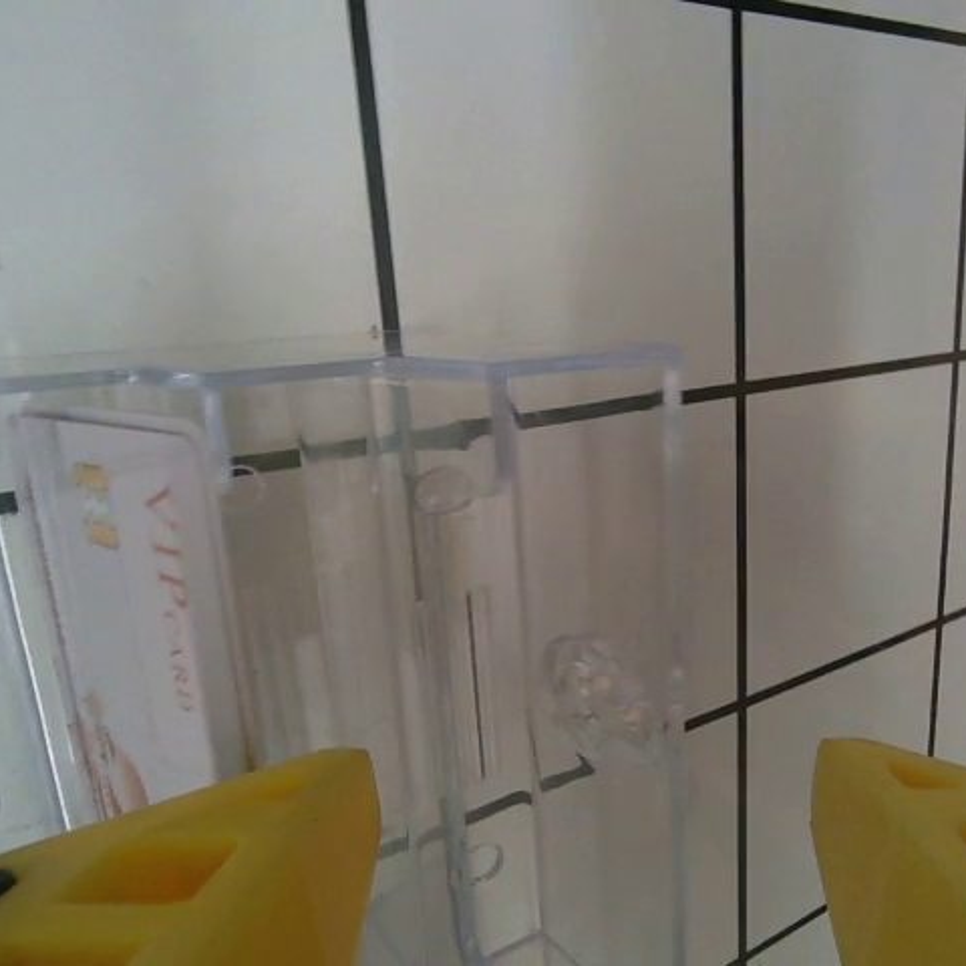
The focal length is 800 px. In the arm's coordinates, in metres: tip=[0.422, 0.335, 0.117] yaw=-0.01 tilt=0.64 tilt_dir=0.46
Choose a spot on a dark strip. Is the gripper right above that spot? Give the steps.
Dark strip: at (934, 35)
Going straight down, the gripper lands at: (340, 585)
Error right in the picture ~ 0.190 m
Error up in the picture ~ 0.142 m
Picture right, in the arm's axes = (cos(yaw), sin(yaw)) = (cos(-0.01), sin(-0.01)) = (1.000, -0.010)
Picture up, in the arm's axes = (-sin(yaw), cos(yaw)) = (0.010, 1.000)
Move = error right * picture right + error up * picture up = 0.190 * (1.000, -0.010) + 0.142 * (0.010, 1.000) = (0.191, 0.140) m
Goal = tip + move = (0.422, 0.335) + (0.191, 0.140) = (0.613, 0.475) m
Length of the move = sqrt(0.191**2 + 0.140**2) = 0.237 m
Lined up (within 0.02 m)? 0.237 >= 0.02, so no
